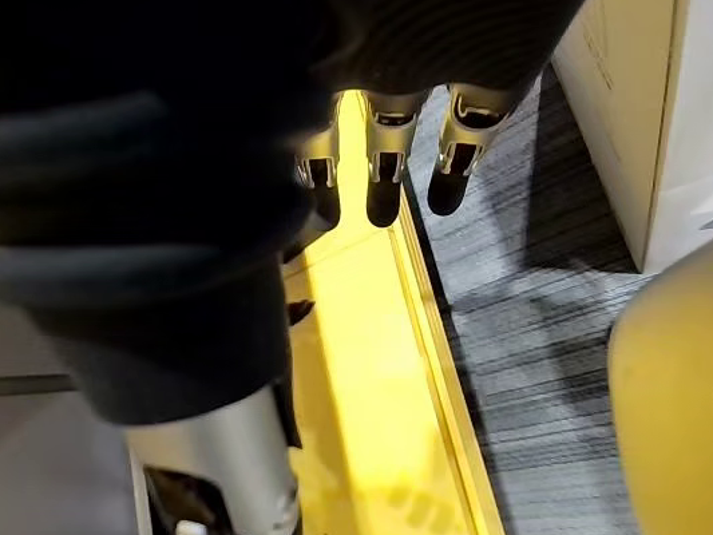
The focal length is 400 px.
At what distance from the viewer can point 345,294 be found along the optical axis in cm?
47.6

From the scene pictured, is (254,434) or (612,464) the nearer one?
(254,434)

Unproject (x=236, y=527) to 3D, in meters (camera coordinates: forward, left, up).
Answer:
(0.073, 0.023, -0.049)

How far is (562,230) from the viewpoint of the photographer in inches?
21.97

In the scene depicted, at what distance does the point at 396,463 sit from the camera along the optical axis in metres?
0.423

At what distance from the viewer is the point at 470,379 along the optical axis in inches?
24.07

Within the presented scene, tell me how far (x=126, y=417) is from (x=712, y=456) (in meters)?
0.133

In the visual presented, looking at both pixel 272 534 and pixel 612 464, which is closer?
pixel 272 534

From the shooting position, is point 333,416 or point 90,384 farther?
point 333,416

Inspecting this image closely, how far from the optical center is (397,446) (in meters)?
0.425

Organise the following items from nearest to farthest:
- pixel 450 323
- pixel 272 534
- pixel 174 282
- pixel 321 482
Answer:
1. pixel 174 282
2. pixel 272 534
3. pixel 321 482
4. pixel 450 323

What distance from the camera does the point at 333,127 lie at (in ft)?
0.393

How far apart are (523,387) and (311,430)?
30.8 centimetres

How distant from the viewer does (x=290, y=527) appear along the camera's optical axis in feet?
0.266

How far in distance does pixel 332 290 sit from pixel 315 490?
23.5 cm

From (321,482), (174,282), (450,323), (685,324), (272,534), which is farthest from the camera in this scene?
(450,323)

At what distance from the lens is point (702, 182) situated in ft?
0.736

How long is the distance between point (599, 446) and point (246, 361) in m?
0.595

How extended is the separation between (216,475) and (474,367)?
58.9cm

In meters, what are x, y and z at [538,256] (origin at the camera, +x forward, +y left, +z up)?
(0.572, -0.257, 0.015)

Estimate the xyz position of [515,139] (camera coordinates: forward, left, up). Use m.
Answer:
(0.607, -0.235, 0.188)

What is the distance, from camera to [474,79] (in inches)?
3.16
